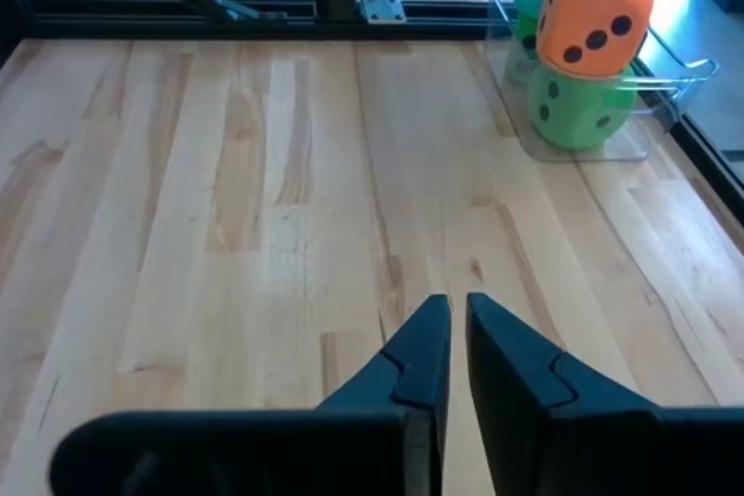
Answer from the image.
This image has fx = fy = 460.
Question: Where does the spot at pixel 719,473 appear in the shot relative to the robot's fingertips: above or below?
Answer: The spot at pixel 719,473 appears below the robot's fingertips in the shot.

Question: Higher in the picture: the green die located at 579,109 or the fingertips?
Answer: The green die located at 579,109 is higher in the picture.

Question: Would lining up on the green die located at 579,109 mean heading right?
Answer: yes

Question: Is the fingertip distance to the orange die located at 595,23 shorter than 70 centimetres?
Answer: yes

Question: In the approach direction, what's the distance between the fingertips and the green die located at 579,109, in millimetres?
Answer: 365 millimetres or so.

